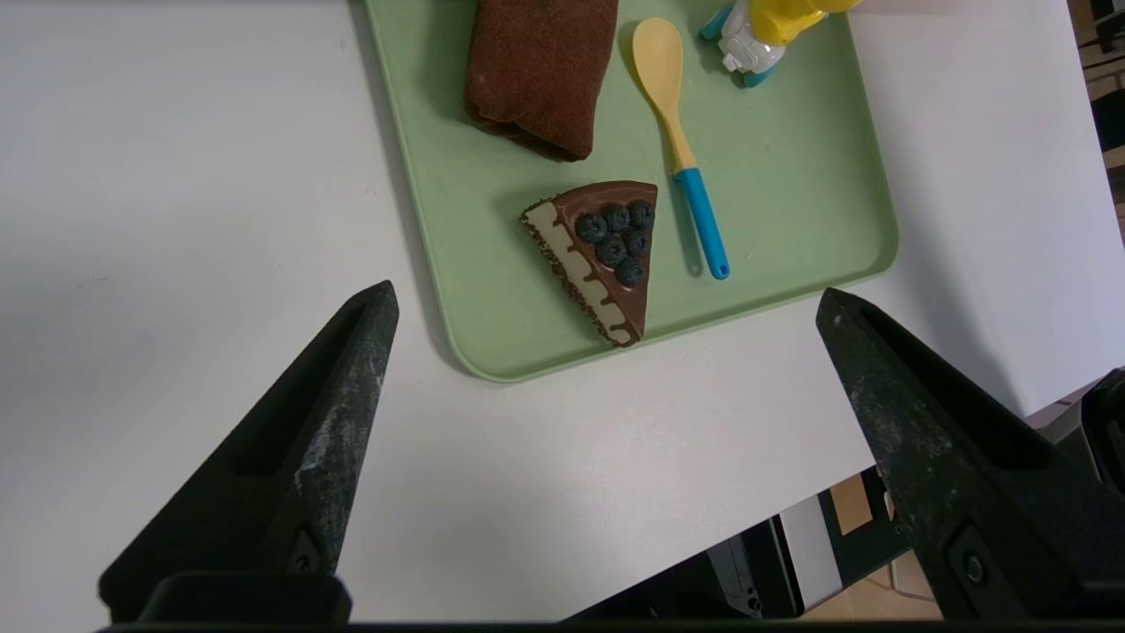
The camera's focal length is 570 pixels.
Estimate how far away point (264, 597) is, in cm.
5.8
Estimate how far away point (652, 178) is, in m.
0.377
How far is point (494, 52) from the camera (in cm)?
28.8
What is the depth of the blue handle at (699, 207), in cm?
37.3
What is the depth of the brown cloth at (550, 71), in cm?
31.7
